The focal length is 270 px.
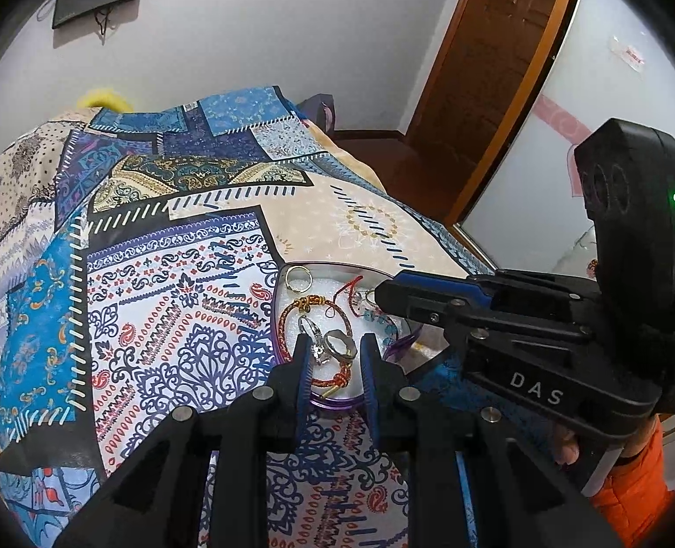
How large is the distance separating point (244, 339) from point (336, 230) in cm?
13.2

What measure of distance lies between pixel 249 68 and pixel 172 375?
1402 millimetres

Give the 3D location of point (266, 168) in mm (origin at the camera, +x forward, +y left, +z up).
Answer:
(285, 81, 121)

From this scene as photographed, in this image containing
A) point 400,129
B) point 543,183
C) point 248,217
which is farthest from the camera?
point 400,129

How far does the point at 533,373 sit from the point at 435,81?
2.10 m

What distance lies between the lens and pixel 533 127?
0.72 metres

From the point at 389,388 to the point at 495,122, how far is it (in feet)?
5.95

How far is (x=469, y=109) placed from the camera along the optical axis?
1377 mm

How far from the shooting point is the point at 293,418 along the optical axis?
71 millimetres

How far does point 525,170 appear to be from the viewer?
2.725 feet

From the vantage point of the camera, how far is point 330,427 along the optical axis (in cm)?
14.0

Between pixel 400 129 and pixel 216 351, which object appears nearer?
pixel 216 351

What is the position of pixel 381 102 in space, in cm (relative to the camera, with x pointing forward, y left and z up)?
(163.4, -31.3, 123.4)

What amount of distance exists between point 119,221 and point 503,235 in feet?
4.13

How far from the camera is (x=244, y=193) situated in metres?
0.24

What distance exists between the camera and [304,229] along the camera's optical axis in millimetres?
244

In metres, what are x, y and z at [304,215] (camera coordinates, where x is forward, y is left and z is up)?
(0.255, 0.032, 0.056)

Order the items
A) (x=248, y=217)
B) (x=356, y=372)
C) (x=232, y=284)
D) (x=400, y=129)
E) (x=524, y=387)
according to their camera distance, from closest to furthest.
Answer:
(x=524, y=387) < (x=356, y=372) < (x=232, y=284) < (x=248, y=217) < (x=400, y=129)

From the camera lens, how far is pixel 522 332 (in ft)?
0.27

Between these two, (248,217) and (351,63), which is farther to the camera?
(351,63)

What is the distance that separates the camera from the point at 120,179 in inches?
7.49

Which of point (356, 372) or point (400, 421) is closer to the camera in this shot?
point (400, 421)

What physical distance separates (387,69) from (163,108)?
54.82 inches
